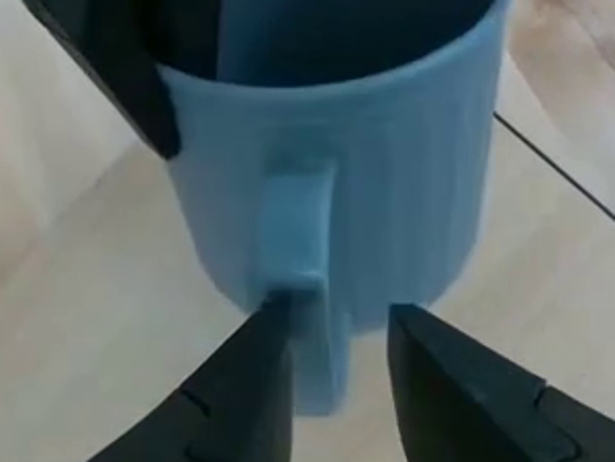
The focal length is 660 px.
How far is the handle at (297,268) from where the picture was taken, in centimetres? 10.7 cm
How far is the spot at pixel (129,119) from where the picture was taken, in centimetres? 12.8 cm
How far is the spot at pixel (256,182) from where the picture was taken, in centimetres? 13.4 cm
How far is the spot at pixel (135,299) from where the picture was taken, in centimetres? 23.7 cm
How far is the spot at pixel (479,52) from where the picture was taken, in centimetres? 12.5 cm
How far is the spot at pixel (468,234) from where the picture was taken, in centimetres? 16.3 cm
